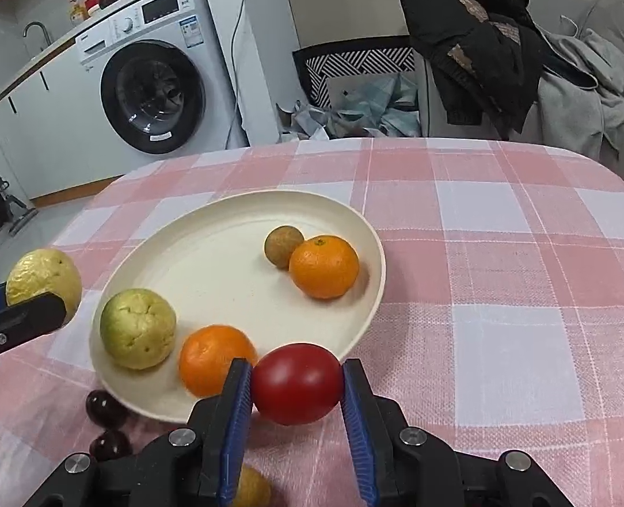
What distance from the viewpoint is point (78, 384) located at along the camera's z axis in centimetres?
19.4

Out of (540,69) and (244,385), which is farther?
(540,69)

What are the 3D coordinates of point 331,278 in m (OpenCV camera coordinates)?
(0.011, 0.014, 0.196)

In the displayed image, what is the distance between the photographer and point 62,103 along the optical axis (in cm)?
129.3

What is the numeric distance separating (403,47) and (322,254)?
1.53m

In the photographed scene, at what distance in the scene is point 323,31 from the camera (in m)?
1.39

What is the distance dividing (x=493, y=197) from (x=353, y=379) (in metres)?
0.24

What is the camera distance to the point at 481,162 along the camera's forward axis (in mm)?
321

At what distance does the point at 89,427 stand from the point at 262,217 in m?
0.20

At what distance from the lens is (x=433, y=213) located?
10.55 inches

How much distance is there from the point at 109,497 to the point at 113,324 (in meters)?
0.13

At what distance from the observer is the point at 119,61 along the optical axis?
3.388ft

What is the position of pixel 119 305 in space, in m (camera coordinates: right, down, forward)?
(-0.106, 0.027, 0.173)

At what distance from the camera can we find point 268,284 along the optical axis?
0.761 ft

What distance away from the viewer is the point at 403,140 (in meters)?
0.38

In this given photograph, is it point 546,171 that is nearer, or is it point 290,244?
point 290,244

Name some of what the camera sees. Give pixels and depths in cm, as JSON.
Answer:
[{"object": "tomato", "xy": [297, 383], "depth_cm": 10.3}, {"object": "pink checked tablecloth", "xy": [538, 290], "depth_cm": 19.1}, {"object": "cream plate", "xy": [221, 255], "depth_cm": 26.4}]

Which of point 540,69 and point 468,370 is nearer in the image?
point 468,370
